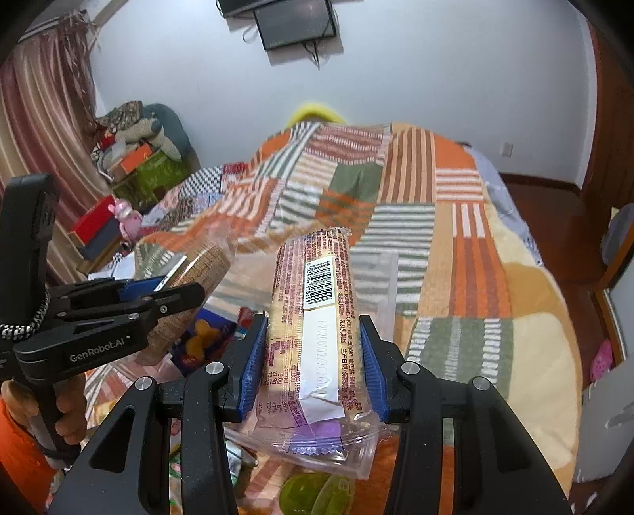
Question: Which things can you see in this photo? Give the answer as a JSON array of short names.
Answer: ["bed", "patchwork bedspread", "striped curtain", "packaged item with a barcode", "black gripper", "pink toy", "wall outlet", "wall-mounted black device"]

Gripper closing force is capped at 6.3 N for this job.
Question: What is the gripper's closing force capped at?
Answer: 6.3 N

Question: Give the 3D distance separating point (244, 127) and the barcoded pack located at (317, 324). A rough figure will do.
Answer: 1.56 m

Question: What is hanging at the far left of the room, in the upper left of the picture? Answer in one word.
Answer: Curtain

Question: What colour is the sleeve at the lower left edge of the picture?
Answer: Bright orange

